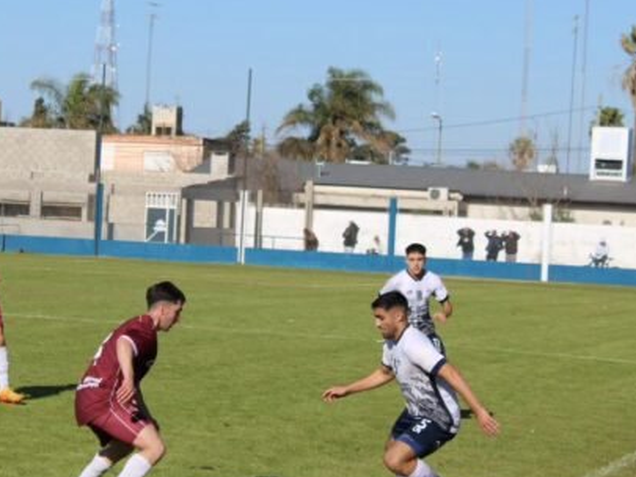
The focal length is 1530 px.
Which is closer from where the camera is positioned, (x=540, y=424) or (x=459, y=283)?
(x=540, y=424)

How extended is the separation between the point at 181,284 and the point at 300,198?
3711cm

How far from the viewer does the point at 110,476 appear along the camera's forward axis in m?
11.1

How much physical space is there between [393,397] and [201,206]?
166ft

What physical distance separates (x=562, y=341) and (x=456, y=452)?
14.1 m

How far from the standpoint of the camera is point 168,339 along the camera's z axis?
22.5m

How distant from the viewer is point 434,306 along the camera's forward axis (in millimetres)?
32383

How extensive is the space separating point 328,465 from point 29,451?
240 cm

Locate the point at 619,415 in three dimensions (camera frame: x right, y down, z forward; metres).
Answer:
(3.35, 1.97, 17.29)

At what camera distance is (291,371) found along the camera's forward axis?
770 inches

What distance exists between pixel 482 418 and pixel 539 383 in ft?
35.0

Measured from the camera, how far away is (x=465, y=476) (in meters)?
12.3

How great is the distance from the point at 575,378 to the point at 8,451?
10.8m

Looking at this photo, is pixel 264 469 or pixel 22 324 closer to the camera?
pixel 264 469

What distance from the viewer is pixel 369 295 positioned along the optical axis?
38.4 m

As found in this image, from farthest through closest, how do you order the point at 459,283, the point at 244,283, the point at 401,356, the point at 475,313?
the point at 459,283 → the point at 244,283 → the point at 475,313 → the point at 401,356

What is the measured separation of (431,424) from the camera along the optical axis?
10.2 metres

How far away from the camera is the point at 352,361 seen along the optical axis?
21490mm

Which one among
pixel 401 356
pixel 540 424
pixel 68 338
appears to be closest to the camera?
pixel 401 356

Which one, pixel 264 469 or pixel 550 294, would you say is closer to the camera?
pixel 264 469

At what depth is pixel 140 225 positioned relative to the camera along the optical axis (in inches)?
2496

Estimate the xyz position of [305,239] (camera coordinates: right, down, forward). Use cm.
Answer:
(-51, 3, 6163)

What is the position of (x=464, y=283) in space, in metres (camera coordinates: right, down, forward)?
(4.70, 1.44, 49.76)
